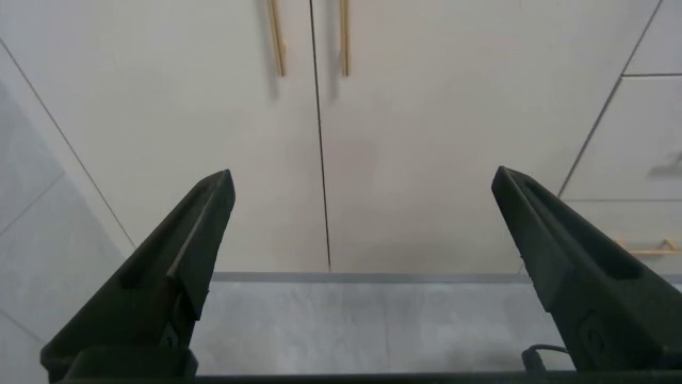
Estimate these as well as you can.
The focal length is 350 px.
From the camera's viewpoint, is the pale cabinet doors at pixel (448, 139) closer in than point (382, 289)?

Yes.

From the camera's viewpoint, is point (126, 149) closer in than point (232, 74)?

No.

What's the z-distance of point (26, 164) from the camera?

52.0 cm.

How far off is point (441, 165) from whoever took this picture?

56.7 cm.

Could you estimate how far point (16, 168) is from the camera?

50.7 cm.

